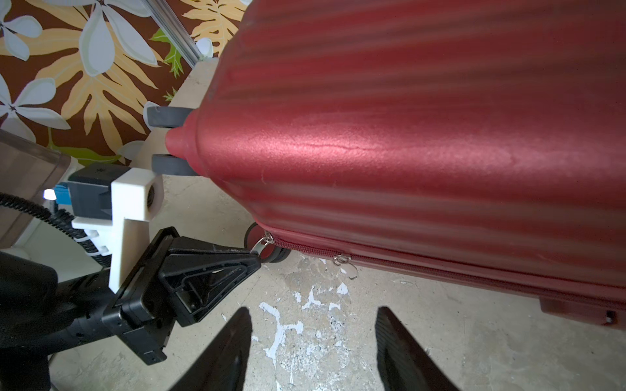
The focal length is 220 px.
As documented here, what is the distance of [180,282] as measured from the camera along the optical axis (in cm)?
18.6

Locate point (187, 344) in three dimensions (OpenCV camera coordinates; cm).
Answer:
(-18.3, 20.7, 32.4)

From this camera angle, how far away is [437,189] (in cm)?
9.1

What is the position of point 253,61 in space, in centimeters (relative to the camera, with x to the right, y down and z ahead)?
(-3.3, -7.2, 12.8)

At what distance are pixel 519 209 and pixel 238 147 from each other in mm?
128

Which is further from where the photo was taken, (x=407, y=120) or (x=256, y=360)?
(x=256, y=360)

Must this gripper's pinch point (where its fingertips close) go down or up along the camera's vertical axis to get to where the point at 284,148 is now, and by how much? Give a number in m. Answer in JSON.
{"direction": "up", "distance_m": 0.071}

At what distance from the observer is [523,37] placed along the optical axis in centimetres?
8.2

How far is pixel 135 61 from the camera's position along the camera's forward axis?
0.559 metres

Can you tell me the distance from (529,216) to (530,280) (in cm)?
7.8

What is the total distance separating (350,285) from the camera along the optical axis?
0.971ft

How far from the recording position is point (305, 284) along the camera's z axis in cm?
31.2

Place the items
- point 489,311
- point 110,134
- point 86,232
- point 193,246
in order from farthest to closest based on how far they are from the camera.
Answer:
point 110,134 > point 489,311 > point 193,246 > point 86,232

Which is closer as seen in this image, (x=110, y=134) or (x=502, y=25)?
(x=502, y=25)

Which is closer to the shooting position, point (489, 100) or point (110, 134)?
point (489, 100)

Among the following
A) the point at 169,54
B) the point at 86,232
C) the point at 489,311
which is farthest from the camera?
the point at 169,54

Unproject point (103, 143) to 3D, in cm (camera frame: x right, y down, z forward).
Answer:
(-50.2, -11.6, 53.2)

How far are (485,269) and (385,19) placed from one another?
150mm

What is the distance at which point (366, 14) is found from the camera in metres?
0.112

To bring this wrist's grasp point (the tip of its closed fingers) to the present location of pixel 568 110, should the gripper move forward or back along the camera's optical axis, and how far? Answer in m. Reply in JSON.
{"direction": "back", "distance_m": 0.023}

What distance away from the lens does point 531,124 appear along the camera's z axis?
0.075 meters

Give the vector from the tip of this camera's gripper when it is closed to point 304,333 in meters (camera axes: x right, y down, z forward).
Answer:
(-0.009, 0.120, 0.193)

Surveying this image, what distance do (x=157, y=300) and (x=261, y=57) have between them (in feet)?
0.601

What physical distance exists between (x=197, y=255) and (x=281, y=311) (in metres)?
0.160

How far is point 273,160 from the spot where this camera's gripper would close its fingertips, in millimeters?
70

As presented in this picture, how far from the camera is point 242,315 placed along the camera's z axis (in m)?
0.086

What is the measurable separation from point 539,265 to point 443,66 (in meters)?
0.117
